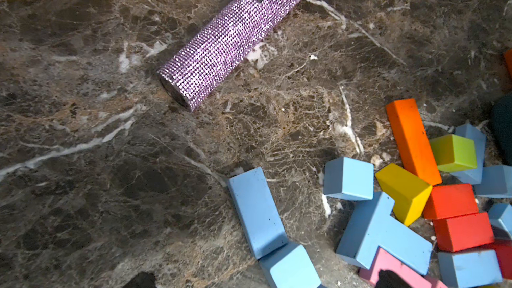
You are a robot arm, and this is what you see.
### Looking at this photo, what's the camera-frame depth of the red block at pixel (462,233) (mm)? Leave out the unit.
224

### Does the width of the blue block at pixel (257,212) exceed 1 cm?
Yes

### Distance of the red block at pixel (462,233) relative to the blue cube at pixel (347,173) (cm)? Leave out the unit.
14.4

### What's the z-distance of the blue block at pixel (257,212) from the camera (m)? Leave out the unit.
0.176

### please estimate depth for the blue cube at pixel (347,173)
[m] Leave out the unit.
0.188

